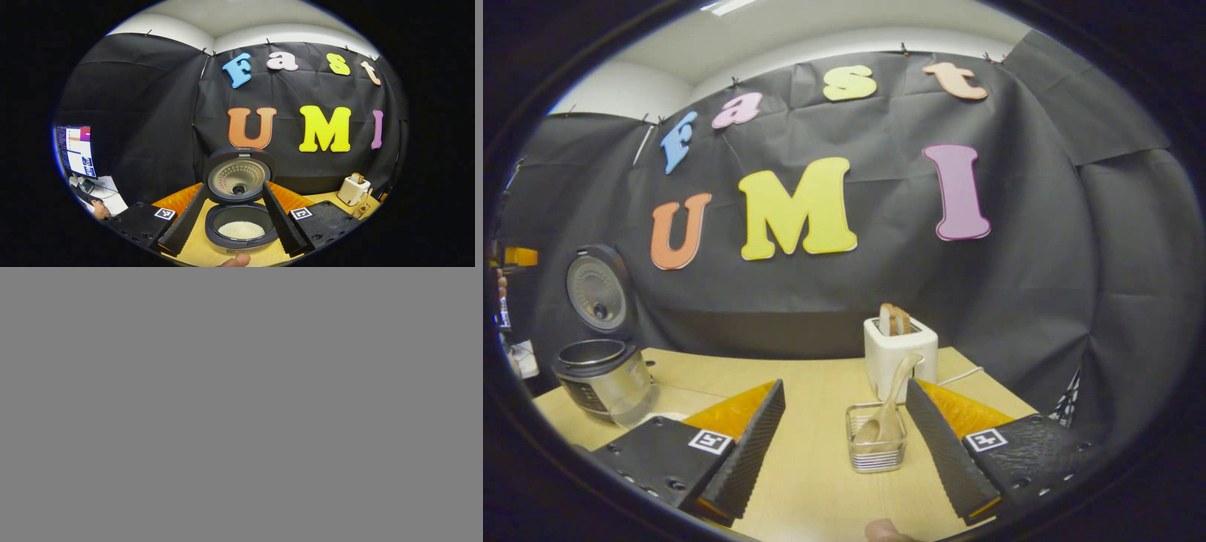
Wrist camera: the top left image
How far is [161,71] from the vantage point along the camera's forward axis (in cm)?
58.4

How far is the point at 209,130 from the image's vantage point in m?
0.770

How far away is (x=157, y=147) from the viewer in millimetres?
641

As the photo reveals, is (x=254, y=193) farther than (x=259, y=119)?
No

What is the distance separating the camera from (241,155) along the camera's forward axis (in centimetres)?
27.8

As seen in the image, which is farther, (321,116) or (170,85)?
(170,85)

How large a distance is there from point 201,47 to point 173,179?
4.283 ft

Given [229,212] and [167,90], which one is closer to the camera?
[229,212]

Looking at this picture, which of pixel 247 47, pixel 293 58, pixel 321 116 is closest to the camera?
pixel 321 116

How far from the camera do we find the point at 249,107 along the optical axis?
719mm

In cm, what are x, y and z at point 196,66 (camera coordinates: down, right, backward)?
(-66.4, -34.5, -80.5)

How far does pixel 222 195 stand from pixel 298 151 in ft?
1.560

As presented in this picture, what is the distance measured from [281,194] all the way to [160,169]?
2.628 feet

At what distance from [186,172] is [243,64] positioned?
1003 mm

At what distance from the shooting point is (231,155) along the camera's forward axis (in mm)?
276

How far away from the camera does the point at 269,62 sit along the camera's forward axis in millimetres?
660

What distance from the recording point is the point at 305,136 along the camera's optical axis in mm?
568

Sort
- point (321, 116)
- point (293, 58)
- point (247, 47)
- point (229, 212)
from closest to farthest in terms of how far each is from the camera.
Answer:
point (229, 212), point (321, 116), point (293, 58), point (247, 47)

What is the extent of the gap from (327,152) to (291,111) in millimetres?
342

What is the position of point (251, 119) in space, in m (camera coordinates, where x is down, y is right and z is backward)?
(-0.104, 0.088, -0.706)

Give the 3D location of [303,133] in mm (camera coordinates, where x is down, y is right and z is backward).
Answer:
(-8, 369, -573)

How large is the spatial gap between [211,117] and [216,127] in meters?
0.087

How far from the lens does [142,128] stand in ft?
1.887
